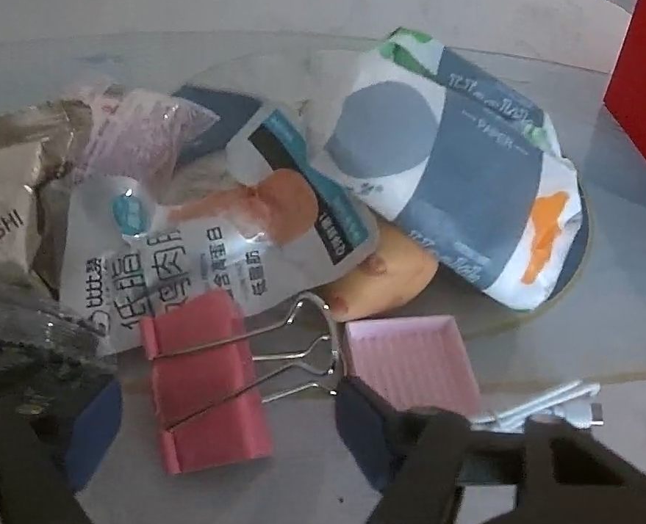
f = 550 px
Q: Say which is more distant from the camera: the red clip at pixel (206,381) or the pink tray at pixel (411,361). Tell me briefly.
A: The pink tray, I'd say.
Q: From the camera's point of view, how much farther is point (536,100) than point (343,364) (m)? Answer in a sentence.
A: Point (536,100) is farther by 0.166 m.
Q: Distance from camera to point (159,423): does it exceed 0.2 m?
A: no
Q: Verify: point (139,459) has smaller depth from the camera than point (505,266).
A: yes
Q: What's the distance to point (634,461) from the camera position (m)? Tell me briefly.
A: About 0.175 m.
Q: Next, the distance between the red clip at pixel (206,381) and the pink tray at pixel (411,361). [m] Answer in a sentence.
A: I'd say 0.074 m.
